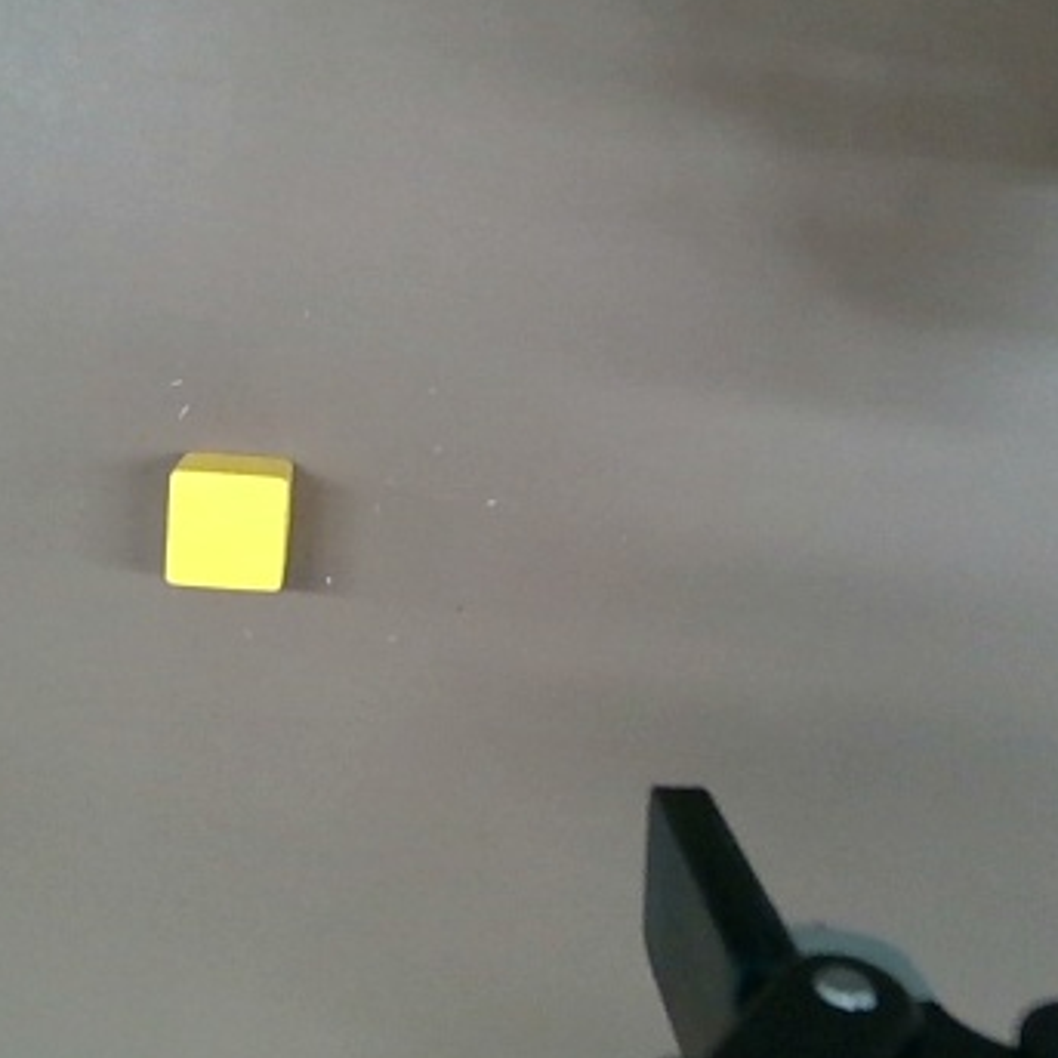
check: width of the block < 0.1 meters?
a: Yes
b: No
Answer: a
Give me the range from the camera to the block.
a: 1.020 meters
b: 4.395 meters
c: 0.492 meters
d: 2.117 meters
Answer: c
